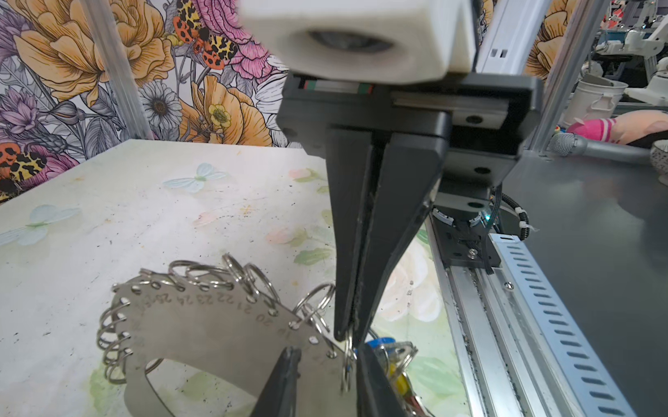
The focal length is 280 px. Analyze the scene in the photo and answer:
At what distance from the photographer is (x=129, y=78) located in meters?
0.694

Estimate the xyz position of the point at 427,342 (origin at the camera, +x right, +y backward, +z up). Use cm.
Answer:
(9.2, -27.5, -12.3)

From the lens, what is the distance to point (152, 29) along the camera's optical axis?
24.98 inches

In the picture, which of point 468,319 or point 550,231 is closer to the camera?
point 468,319

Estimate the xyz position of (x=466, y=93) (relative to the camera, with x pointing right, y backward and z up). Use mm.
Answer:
(49, -103, 40)

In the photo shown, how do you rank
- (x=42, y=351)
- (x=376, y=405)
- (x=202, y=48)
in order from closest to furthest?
(x=376, y=405) → (x=42, y=351) → (x=202, y=48)

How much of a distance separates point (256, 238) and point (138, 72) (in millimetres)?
609

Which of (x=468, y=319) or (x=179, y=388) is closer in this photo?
(x=179, y=388)

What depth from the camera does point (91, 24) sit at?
616 millimetres

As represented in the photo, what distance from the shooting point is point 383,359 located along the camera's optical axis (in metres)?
0.118

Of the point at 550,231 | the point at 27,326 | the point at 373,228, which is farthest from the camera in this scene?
the point at 550,231

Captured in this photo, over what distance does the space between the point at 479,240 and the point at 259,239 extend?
303 millimetres

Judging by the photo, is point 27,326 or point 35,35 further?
point 35,35

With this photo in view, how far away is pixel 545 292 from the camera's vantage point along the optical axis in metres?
0.326

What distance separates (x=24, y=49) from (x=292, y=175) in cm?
54.8

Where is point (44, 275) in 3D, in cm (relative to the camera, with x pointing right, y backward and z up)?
(-35.9, -33.4, -7.7)

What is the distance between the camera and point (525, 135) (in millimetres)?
105

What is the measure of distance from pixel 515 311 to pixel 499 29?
11.69 inches

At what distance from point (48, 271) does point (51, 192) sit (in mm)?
241

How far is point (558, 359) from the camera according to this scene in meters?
0.264

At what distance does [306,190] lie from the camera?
0.503 meters

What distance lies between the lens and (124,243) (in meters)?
0.383

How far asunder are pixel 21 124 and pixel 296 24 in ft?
2.508
